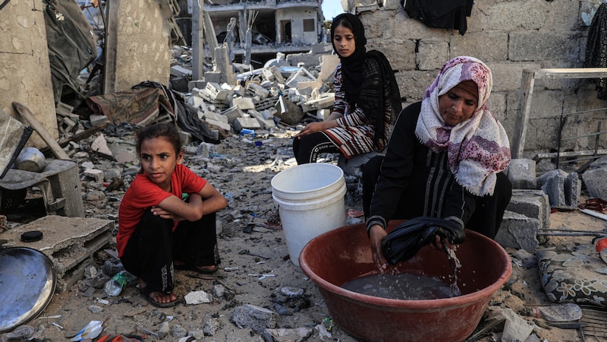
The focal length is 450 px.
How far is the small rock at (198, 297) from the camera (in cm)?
257.0
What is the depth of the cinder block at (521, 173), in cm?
374.4
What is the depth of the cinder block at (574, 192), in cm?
375.6
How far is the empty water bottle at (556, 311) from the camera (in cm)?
238.5
